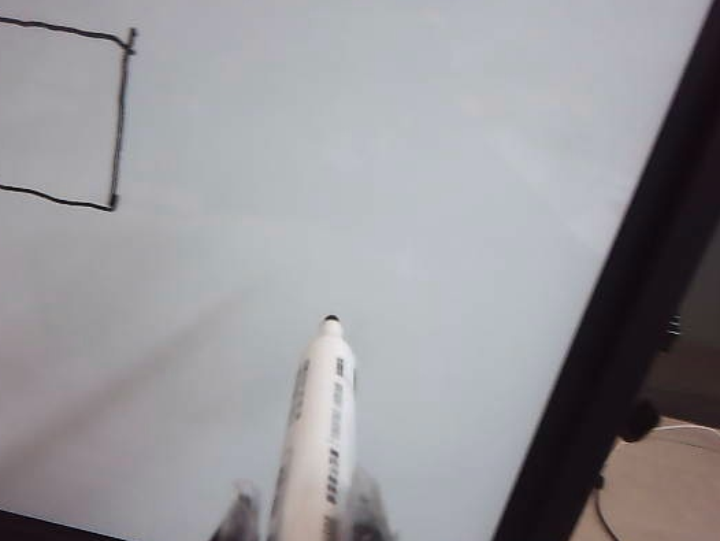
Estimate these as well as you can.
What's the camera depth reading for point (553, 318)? 31.6 cm.
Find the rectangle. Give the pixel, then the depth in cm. (39, 111), 30.4 cm
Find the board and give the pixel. (393, 147)
